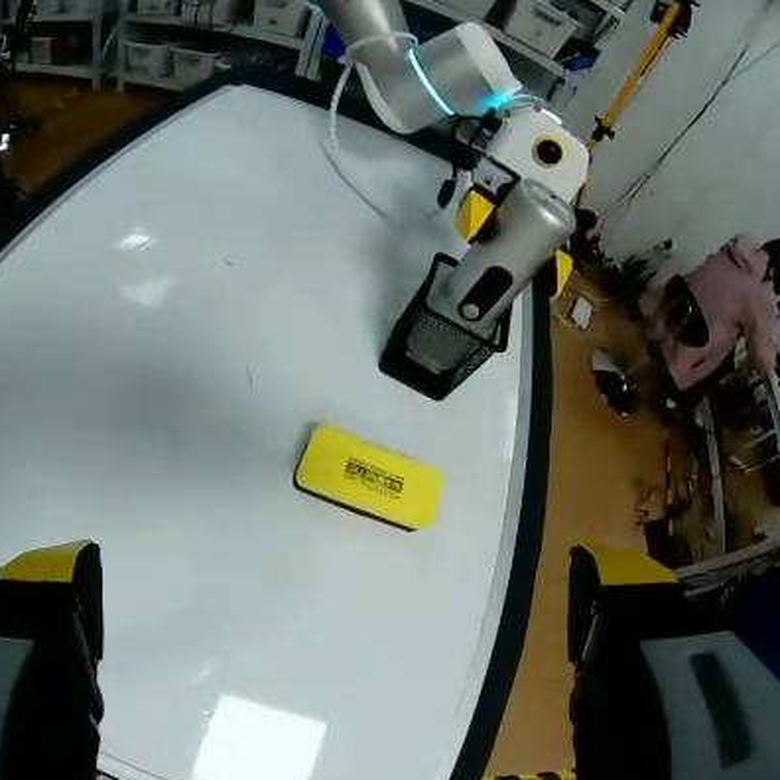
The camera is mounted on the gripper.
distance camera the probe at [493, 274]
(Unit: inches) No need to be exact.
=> From the viewpoint of this photo, the probe at [493, 274] is 10 in away.
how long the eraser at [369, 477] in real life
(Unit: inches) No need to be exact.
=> From one end to the other, the eraser at [369, 477] is roughly 4 in.
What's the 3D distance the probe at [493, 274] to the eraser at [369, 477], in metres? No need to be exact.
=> The segment joining the probe at [493, 274] and the eraser at [369, 477] has a length of 0.17 m.
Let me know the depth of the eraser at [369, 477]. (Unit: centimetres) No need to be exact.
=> The depth of the eraser at [369, 477] is 30 cm.
